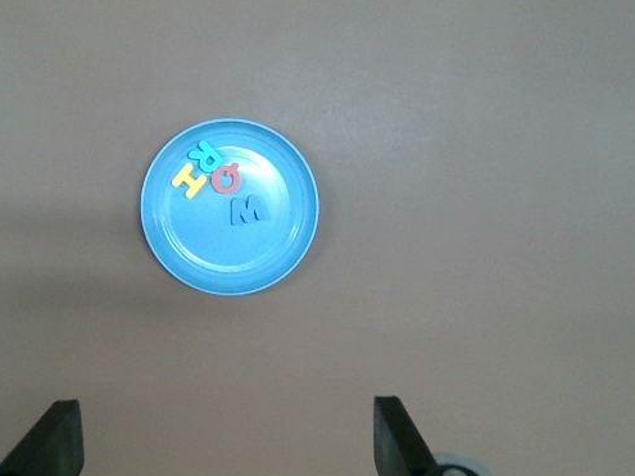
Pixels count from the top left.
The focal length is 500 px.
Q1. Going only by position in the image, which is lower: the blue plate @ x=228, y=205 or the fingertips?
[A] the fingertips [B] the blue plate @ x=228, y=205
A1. A

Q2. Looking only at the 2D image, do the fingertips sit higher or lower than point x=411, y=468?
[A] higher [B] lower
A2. A

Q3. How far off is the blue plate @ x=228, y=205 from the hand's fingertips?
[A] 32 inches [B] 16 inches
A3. B

